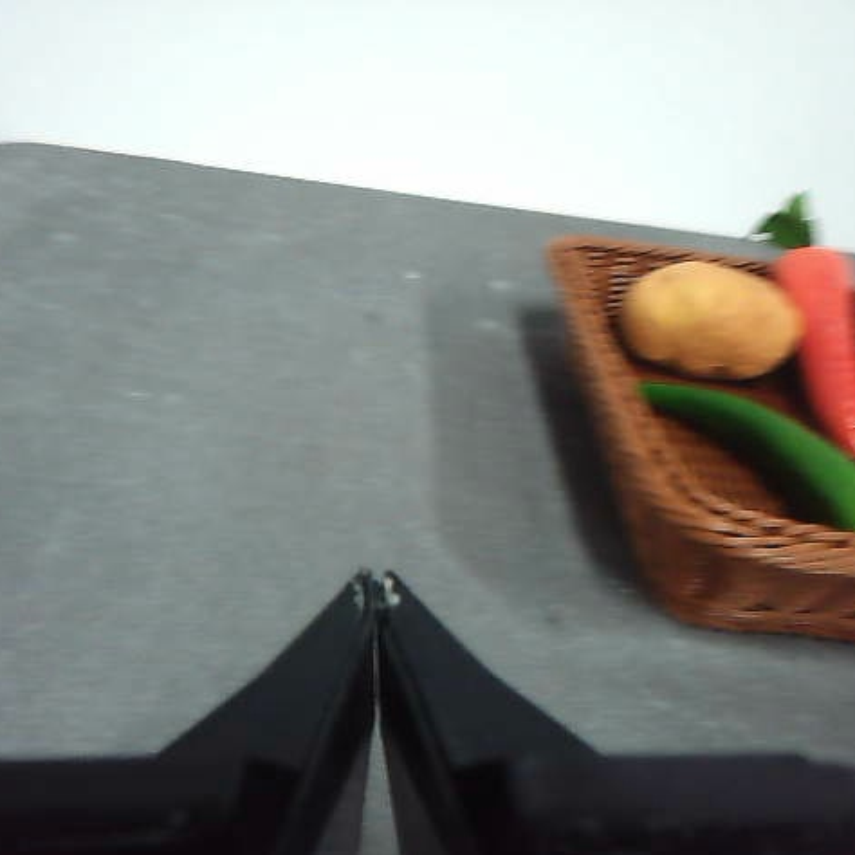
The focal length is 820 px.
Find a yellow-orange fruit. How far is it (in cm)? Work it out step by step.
Position in the image: (709, 318)
Opposite edges: (623, 299), (798, 343)
Apparent size = sqrt((798 - 623)^2 + (343 - 299)^2) = 180 px
Physical size: about 9.5 cm
Distance from the camera = focal length * physical size / apparent size = 820 * 9.5 / 180 = 43.3 cm
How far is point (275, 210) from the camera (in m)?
0.647
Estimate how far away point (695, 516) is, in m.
0.263
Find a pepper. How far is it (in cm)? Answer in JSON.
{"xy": [783, 455], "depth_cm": 36.2}
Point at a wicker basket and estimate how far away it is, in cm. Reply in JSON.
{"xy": [671, 525], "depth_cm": 27.2}
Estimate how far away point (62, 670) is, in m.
0.253
